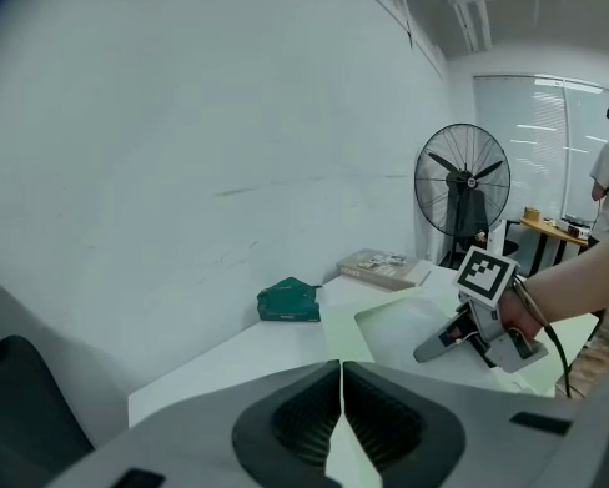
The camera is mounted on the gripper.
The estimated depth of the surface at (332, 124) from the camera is 59.3 cm.
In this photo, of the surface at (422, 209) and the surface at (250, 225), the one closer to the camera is the surface at (250, 225).
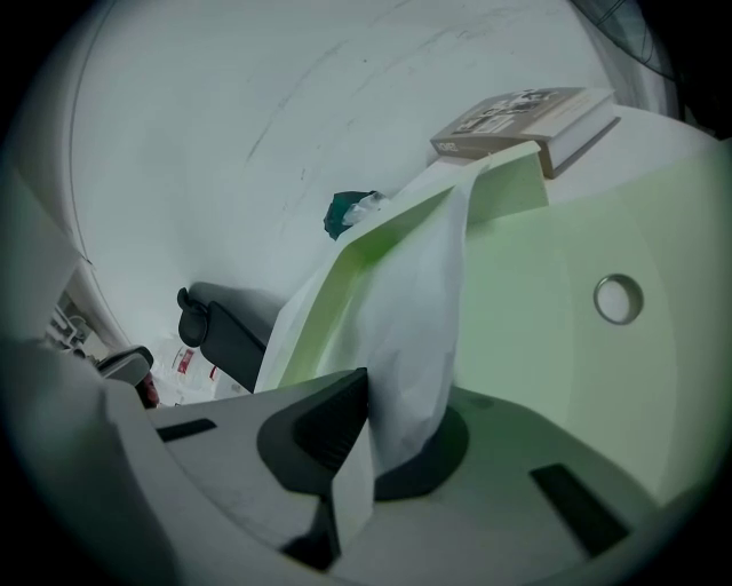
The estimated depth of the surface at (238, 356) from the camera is 57.8 cm.
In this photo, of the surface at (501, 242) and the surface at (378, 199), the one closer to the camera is the surface at (501, 242).
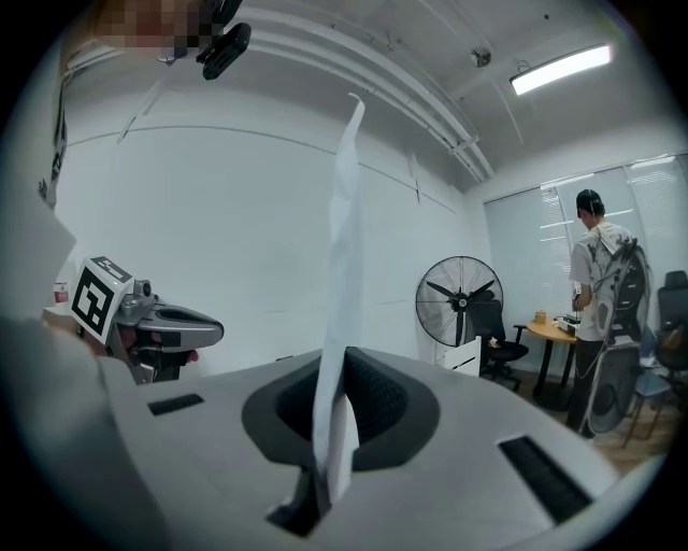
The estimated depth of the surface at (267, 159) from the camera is 81.3 cm.
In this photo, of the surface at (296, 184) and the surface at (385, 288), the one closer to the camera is the surface at (296, 184).
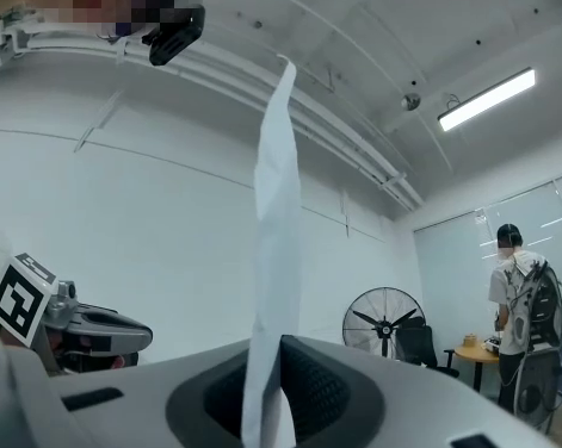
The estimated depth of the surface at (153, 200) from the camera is 101.9 cm.
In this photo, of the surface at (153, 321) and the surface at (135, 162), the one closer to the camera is the surface at (153, 321).
